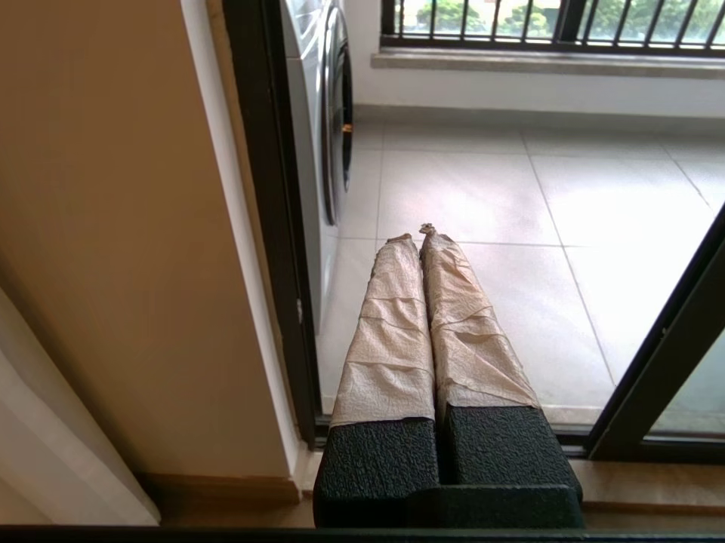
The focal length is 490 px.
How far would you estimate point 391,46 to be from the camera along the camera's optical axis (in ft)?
6.650

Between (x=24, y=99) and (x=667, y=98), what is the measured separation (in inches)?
84.89

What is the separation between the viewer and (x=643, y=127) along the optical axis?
197.8cm

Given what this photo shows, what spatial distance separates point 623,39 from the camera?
1935mm

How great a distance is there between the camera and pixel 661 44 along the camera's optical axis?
1.918m

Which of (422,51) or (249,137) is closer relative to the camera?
(249,137)

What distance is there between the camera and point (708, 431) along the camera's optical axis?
990 mm

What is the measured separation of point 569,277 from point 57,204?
49.32 inches

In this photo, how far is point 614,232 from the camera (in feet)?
4.983

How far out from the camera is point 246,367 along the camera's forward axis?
0.657 m

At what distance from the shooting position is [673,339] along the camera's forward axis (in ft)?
2.559

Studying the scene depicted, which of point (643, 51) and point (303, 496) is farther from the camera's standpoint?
point (643, 51)

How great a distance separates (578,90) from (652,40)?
0.357 metres

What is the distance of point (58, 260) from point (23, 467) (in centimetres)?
26.1

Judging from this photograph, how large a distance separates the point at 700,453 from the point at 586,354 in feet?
0.984

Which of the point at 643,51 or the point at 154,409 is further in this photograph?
the point at 643,51

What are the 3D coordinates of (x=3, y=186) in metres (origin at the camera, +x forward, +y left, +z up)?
(0.482, 0.345, 0.082)

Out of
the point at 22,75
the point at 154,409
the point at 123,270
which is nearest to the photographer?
the point at 22,75

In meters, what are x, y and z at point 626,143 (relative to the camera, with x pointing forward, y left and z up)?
(1.918, -1.036, 0.505)

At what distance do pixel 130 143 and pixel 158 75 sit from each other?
73 mm

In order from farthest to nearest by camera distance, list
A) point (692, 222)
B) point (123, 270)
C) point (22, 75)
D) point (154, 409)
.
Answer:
point (692, 222) → point (154, 409) → point (123, 270) → point (22, 75)

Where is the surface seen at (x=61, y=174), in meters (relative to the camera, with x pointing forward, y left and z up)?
(0.468, 0.281, 0.091)

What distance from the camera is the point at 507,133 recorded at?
1.985 metres
